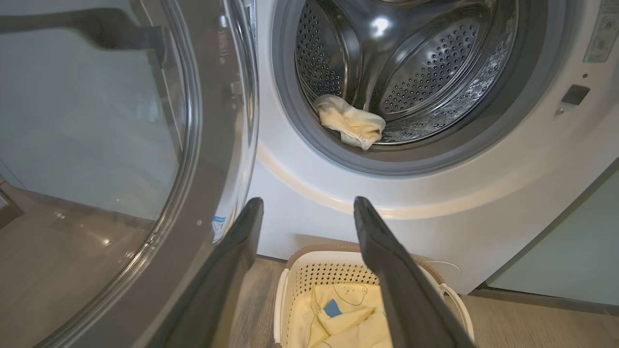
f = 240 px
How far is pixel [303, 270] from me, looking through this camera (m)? roughly 0.461m
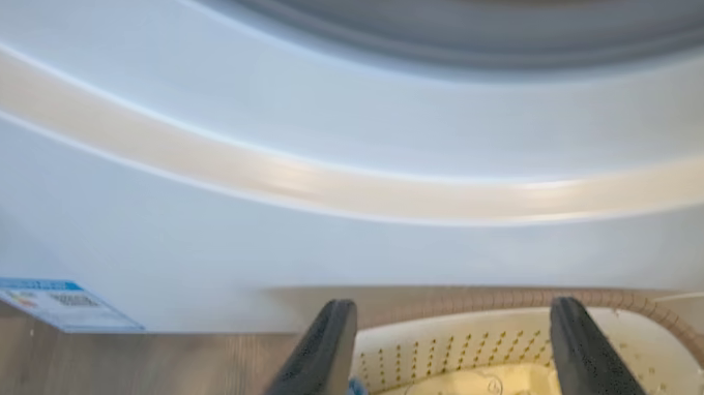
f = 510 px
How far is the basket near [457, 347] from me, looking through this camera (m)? roughly 0.344m
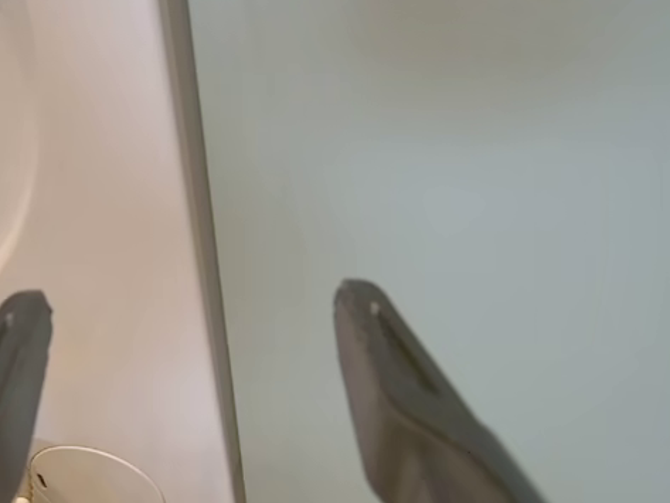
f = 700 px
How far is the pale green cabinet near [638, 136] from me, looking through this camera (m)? roughly 0.315m
